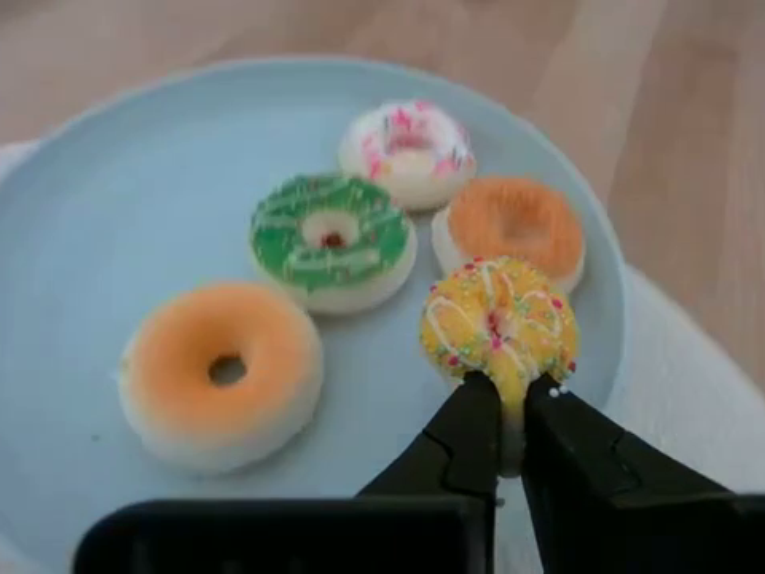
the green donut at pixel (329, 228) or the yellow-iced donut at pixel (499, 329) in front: The yellow-iced donut
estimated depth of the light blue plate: 16.3cm
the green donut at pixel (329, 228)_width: 4.7cm
